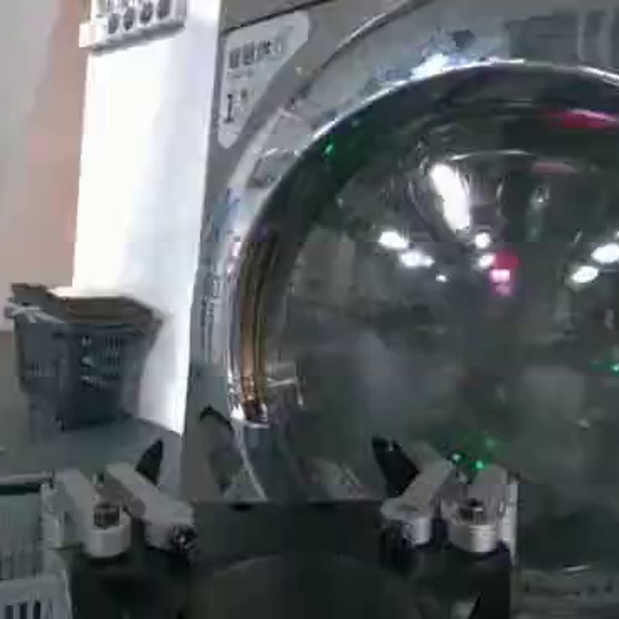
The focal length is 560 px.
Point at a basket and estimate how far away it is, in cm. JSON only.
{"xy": [84, 335], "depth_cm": 167.0}
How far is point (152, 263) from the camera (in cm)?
198.2
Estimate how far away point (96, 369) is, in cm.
174.2
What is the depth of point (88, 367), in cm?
170.4
